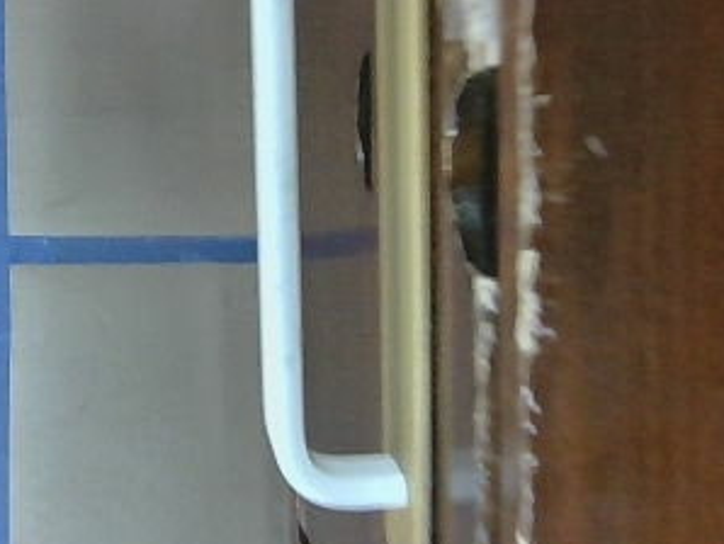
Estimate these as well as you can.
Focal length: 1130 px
Range to the surface at (52,76) in centimeters? Format: JSON
Answer: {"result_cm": 37.3}
For this image, determine the depth of the surface at (42,98). In centimeters, please. Format: JSON
Answer: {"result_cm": 37.3}
Camera distance of the surface at (222,81) in centimeters? Format: JSON
Answer: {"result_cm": 38.8}
The surface at (594,511) closer than the surface at (244,423)? Format: JSON
Answer: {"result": true}
If I'm looking through this camera, how far away is the surface at (108,343) in centimeters? Format: JSON
Answer: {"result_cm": 39.8}
Give the depth of the surface at (64,431) relative to the camera. In centimeters, please. Format: JSON
Answer: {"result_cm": 40.0}
How far does the surface at (52,76) sit from the surface at (244,423) in centimeters? Format: JSON
Answer: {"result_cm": 14.5}
